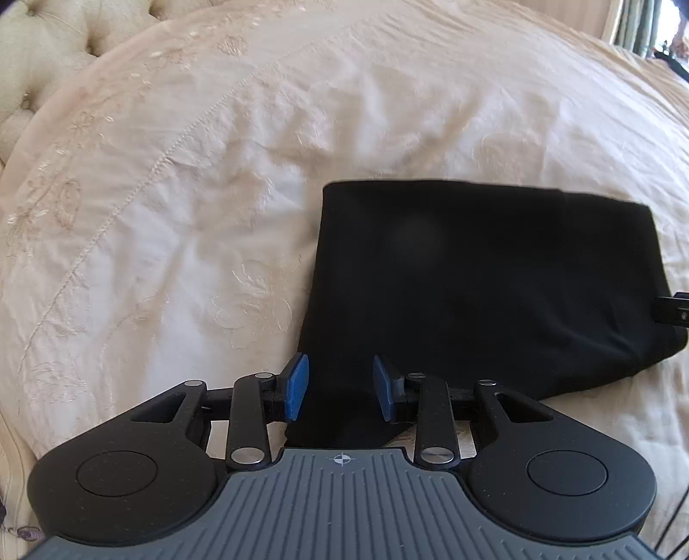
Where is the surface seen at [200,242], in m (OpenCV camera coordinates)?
(-0.104, -0.033, 0.218)

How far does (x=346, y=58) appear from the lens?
12.84 inches

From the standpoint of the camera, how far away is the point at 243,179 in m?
0.245

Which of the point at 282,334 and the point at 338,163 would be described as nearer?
the point at 282,334

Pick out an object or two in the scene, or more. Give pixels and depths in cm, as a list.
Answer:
- bedspread (215, 194): 23.8 cm

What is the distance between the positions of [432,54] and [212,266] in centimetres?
42.9

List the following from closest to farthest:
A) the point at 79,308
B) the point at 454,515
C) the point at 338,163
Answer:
1. the point at 454,515
2. the point at 79,308
3. the point at 338,163

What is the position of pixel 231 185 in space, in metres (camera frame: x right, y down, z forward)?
(-0.091, -0.084, 0.242)

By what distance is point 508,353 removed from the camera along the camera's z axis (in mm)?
168

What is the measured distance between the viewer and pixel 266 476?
55 millimetres

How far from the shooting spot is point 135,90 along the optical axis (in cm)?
23.8

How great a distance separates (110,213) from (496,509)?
29.2 cm

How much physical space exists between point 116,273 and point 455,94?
1.260ft

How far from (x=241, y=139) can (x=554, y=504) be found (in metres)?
0.306

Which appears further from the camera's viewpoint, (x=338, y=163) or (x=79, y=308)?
(x=338, y=163)

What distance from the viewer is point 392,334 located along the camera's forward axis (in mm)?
177

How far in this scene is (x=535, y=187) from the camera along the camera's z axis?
22.0 centimetres

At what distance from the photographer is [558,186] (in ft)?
0.795
